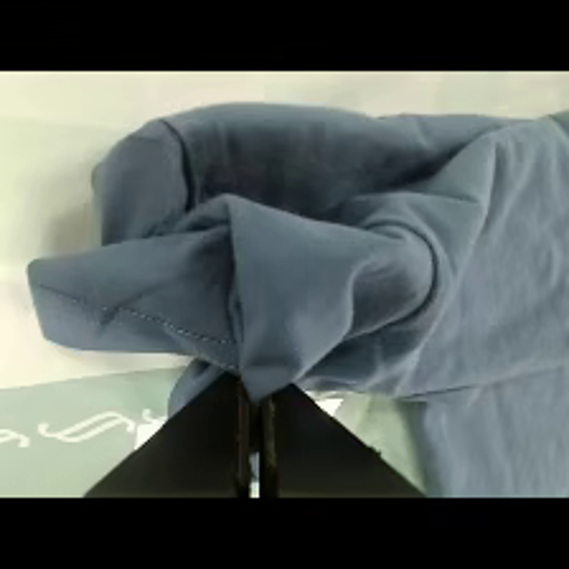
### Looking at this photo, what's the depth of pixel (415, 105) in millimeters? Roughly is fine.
approx. 230 mm

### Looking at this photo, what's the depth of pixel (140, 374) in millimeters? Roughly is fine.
approx. 209 mm

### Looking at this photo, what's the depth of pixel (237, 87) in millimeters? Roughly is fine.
approx. 188 mm

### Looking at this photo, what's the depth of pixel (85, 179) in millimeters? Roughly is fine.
approx. 174 mm

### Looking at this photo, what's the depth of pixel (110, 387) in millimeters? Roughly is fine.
approx. 205 mm

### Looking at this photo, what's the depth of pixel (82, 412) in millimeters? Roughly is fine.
approx. 202 mm

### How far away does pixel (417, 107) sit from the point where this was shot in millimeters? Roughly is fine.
approx. 231 mm

